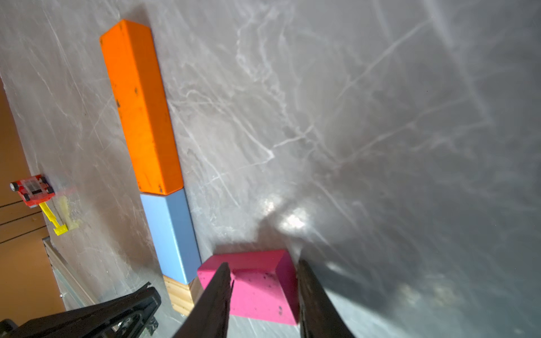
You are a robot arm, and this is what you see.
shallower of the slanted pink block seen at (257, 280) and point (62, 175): The slanted pink block seen at (257, 280).
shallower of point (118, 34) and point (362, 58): Point (362, 58).
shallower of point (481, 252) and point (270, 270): Point (481, 252).
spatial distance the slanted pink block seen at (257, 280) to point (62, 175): 30.1cm.
